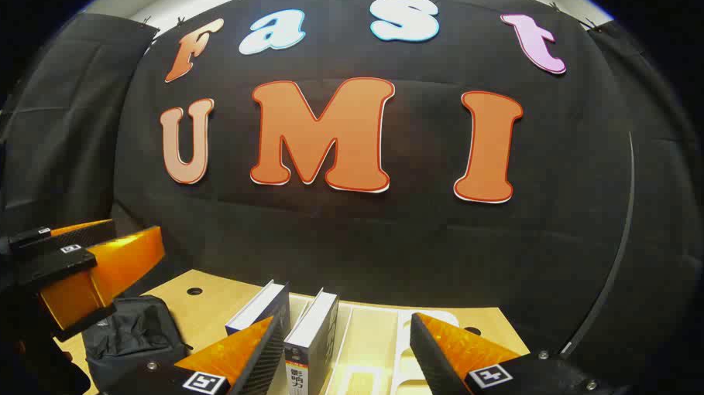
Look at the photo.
Give the depth of the surface at (359, 341) relative to the camera. Tell me briefly. -> It's about 38.8 cm away.
For the log: distance between the surface at (202, 97) and the surface at (194, 182)? Tell me briefly. -> Straight line: 30.9 cm.
What's the distance from my viewpoint to the surface at (202, 97)? Tell me briefly. -> It's roughly 61.0 cm from the lens.
depth of the surface at (453, 205)
Tell me briefly. -> About 54.1 cm.
Quick one: depth of the surface at (410, 47)? Tell me briefly. -> Its depth is about 47.2 cm.
Distance of the surface at (435, 173) relative to the surface at (453, 205)? Tell me briefly. -> 9.3 cm
